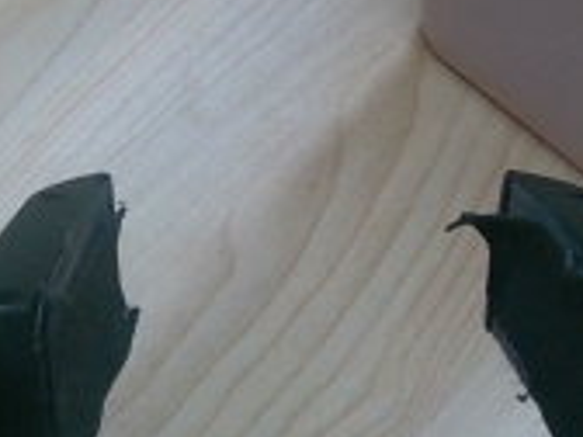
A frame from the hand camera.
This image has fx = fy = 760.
camera proximity the spot at pixel (216, 400) vs the spot at pixel (359, 119) - The spot at pixel (216, 400).
the spot at pixel (414, 78) camera range - 25.5 centimeters.
the spot at pixel (307, 234) distance from lens - 23.4 centimeters.
straight-line distance the spot at pixel (241, 209) to the spot at pixel (359, 119) - 5.0 centimeters.
the spot at pixel (279, 296) camera distance - 22.6 centimeters.
